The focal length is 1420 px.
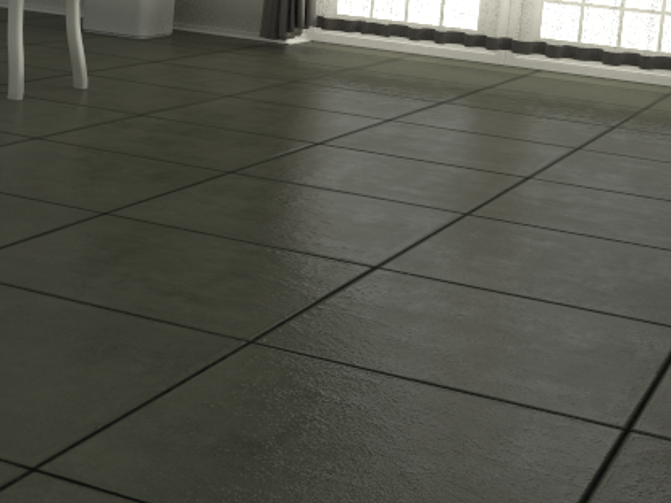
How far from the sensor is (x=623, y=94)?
5970 millimetres

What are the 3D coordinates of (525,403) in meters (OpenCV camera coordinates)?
(0.27, 0.22, 2.17)

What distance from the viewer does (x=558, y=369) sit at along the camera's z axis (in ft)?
7.67

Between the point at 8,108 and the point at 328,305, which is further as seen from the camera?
the point at 8,108

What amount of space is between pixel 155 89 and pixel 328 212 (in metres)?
1.78

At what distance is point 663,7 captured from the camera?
605 cm

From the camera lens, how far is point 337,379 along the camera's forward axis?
218cm

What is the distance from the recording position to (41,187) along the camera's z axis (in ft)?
10.6

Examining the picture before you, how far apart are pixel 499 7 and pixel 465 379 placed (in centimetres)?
424

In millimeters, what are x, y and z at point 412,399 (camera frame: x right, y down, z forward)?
(108, 209, 2133)

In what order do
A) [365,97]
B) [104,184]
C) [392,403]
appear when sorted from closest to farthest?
[392,403] < [104,184] < [365,97]

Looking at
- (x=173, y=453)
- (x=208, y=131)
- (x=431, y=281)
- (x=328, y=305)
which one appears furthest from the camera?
(x=208, y=131)

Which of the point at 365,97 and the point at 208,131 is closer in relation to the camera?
the point at 208,131

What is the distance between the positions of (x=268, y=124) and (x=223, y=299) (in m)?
1.91

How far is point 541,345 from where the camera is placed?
2452 mm

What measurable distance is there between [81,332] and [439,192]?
1.53m

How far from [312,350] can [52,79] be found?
2.86 meters

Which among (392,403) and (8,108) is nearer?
(392,403)

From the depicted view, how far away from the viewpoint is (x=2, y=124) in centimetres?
395

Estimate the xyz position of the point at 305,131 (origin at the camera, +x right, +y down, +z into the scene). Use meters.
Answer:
(-0.09, -0.36, 4.33)

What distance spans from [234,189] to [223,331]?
43.5 inches

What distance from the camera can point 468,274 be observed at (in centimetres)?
286

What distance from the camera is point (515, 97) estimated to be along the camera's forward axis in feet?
18.2
